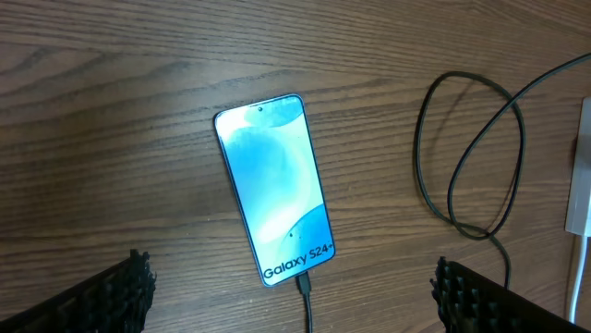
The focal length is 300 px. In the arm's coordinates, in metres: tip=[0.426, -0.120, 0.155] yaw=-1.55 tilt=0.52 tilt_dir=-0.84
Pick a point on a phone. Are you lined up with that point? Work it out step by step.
Phone: pixel (261, 129)
Spot straight below the gripper: (215, 184)
Error right in the image ~ 0.036 m
Error up in the image ~ 0.044 m
Image right, in the arm's axes = (cos(yaw), sin(yaw)) = (cos(-1.55), sin(-1.55)) = (0.021, -1.000)
Image up, in the arm's axes = (-sin(yaw), cos(yaw)) = (1.000, 0.021)
Move = error right * image right + error up * image up = 0.036 * (0.021, -1.000) + 0.044 * (1.000, 0.021) = (0.045, -0.035) m
Goal = tip + move = (0.426, -0.120) + (0.045, -0.035) = (0.471, -0.155) m
Distance to move = sqrt(0.045**2 + (-0.035)**2) = 0.057 m
Lined up (within 0.02 m)? 0.057 >= 0.02, so no
